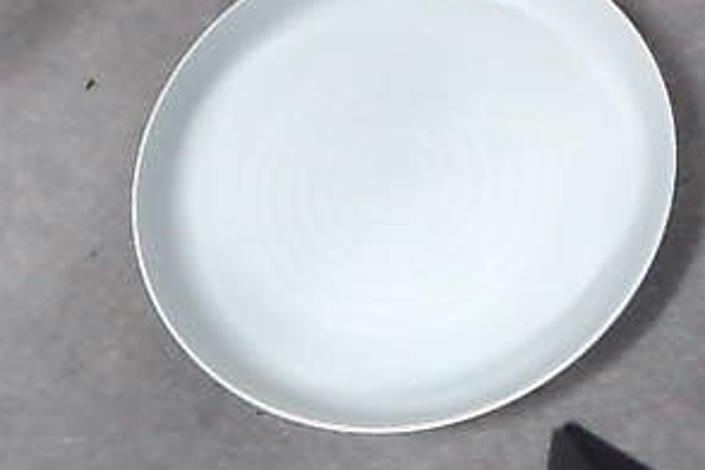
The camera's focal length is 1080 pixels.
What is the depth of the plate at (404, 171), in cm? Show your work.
Actual size ≈ 18.6 cm
Edge pixels: (133, 182), (675, 182)
Size in the image = 675 − 133 = 542 px
Distance from the camera = focal length × actual size / size in the image = 1080 × 18.6 / 542 = 37.1 cm
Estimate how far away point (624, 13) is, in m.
0.36
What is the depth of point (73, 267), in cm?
42.0
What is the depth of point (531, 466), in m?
0.33
